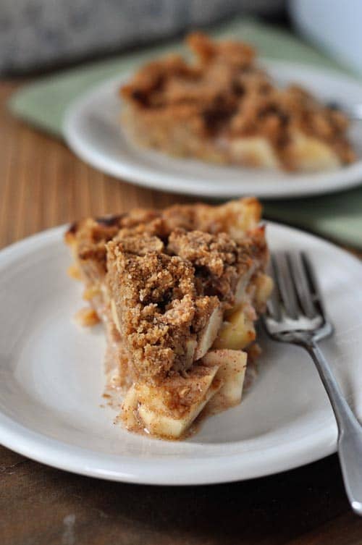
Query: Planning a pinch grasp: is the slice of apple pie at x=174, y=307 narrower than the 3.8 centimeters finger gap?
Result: no
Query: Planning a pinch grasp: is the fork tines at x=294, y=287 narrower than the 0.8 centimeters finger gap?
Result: no
